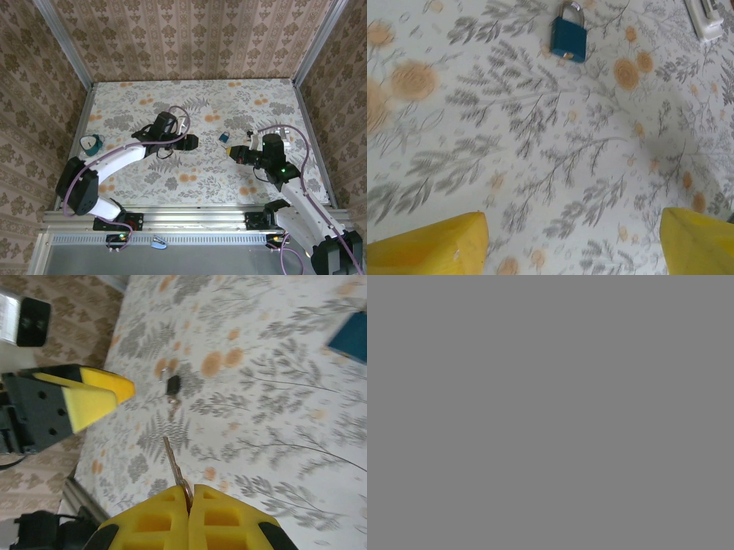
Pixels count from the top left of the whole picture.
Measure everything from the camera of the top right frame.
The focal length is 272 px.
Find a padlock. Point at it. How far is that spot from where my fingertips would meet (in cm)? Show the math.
Where the fingertips would meet: pixel (574, 223), depth ≈ 9.4 cm
Padlock: pixel (569, 37), depth ≈ 26.6 cm
Ahead = object depth − fingertip depth = 26.6 − 9.4 = 17.2 cm
Right of the fingertips ≈ -0.1 cm
Down from the fingertips ≈ -12.0 cm
Total distance = √(ahead² + right² + down²) = √(17.2² + (-0.1)² + (-12.0)²) = 21.0 cm
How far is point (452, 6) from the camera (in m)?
0.22
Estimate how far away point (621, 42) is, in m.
0.33
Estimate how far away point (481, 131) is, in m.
0.22
